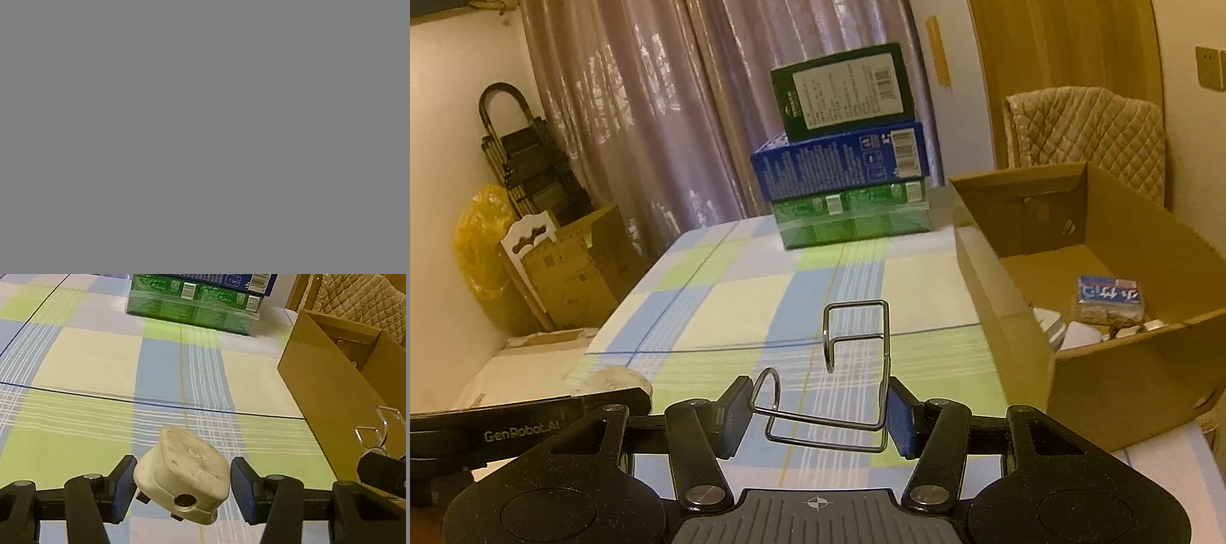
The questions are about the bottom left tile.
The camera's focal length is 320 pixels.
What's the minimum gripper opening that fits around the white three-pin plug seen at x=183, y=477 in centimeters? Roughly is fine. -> 4 centimeters
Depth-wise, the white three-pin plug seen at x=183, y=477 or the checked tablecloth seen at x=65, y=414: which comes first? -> The white three-pin plug
